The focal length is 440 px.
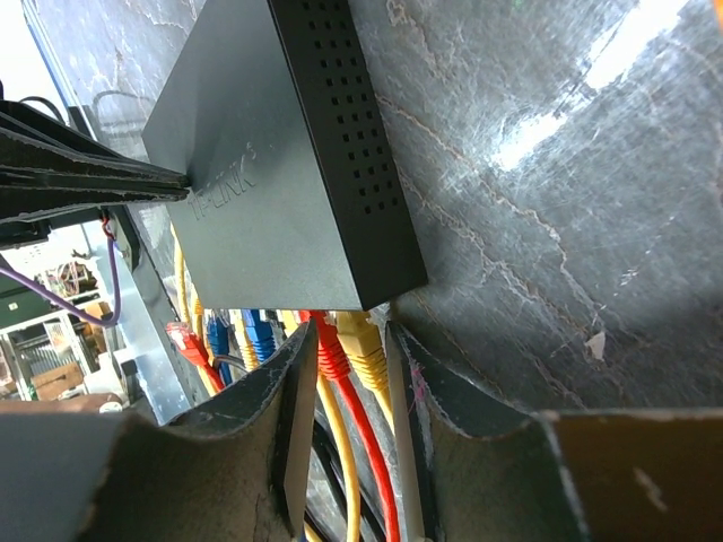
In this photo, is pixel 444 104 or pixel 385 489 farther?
pixel 385 489

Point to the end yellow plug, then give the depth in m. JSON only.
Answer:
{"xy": [368, 348], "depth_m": 0.145}

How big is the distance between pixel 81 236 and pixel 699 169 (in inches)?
40.19

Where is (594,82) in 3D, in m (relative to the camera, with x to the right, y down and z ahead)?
(0.043, -0.034, 0.079)

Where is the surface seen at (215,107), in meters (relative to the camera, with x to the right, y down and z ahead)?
(-0.049, -0.056, 0.150)

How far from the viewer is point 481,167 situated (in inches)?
4.11

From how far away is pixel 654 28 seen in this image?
2.77 inches

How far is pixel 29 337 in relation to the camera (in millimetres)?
3061

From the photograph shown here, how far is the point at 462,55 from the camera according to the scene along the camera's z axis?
3.88 inches

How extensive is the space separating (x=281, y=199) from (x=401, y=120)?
0.042 metres

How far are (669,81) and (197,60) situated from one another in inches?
5.39

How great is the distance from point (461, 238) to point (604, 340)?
1.63 inches

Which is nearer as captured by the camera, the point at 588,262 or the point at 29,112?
the point at 588,262

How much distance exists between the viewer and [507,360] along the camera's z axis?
0.117 metres

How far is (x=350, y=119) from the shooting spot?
0.390ft

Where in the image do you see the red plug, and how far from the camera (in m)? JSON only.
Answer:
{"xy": [331, 350], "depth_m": 0.169}

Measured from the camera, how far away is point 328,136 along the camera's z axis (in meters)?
0.115

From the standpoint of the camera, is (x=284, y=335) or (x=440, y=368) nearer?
(x=440, y=368)

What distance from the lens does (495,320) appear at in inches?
4.57
